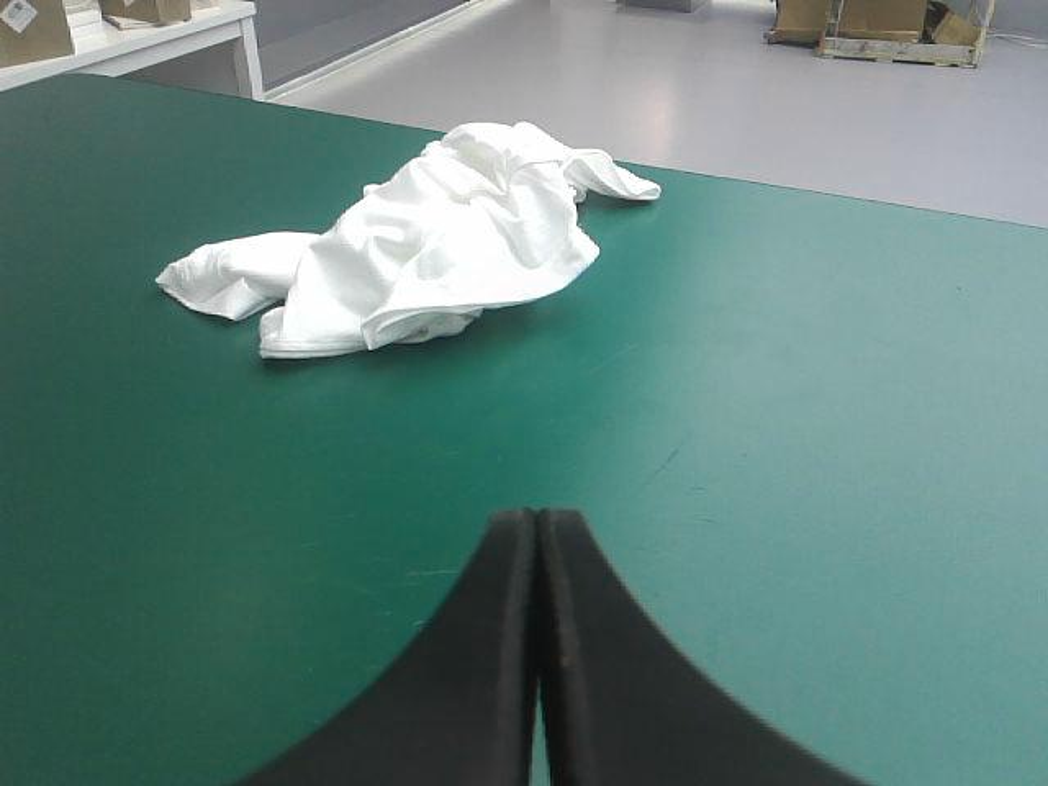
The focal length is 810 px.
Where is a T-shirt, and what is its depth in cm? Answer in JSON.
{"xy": [429, 241], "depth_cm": 48.5}
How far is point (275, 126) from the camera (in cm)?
83.0
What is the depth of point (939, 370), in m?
0.493
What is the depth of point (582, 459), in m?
0.414
